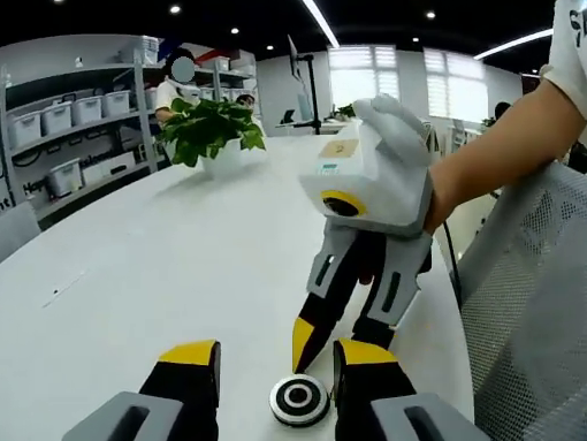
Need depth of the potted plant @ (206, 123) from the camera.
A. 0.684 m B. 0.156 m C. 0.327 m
A
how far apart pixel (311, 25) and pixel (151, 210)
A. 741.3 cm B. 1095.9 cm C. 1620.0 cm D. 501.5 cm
D
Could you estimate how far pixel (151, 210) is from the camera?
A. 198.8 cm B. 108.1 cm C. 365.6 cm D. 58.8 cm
D
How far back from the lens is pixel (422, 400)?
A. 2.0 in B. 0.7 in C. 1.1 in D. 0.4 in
A
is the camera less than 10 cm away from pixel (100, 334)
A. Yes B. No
B
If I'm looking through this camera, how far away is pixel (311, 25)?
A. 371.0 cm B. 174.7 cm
A
